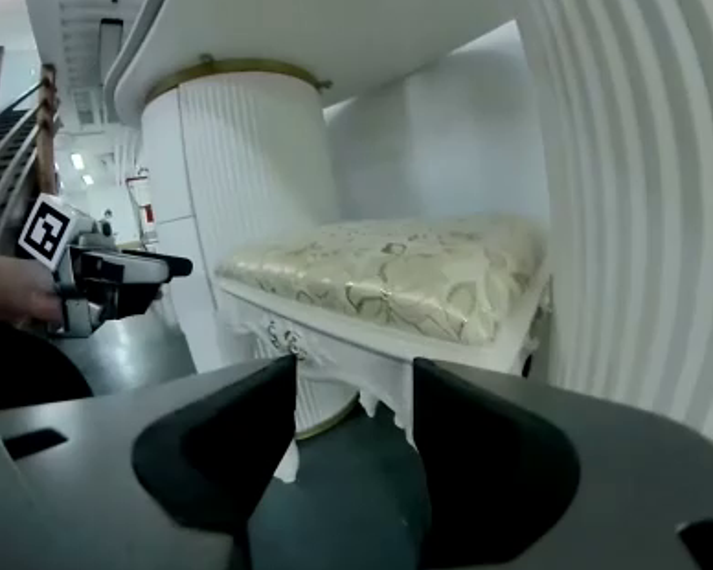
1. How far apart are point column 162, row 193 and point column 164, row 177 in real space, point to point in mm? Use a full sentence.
Taking depth into account, point column 162, row 193 and point column 164, row 177 are 29 mm apart.
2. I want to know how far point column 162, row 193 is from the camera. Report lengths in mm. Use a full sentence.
As far as I can tell, point column 162, row 193 is 401 mm from the camera.
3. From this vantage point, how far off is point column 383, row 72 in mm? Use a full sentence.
The depth of point column 383, row 72 is 459 mm.
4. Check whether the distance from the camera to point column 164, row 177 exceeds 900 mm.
no
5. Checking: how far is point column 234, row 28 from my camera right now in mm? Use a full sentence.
In this image, the depth of point column 234, row 28 is roughly 262 mm.
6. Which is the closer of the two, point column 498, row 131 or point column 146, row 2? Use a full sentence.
Of point column 498, row 131 and point column 146, row 2, nearest the camera position is point column 146, row 2.
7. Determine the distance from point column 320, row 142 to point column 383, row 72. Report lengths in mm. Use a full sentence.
Measured in 3D, the distance from point column 320, row 142 to point column 383, row 72 is 201 mm.
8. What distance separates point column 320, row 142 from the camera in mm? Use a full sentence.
Point column 320, row 142 lies at roughly 489 mm from the camera.
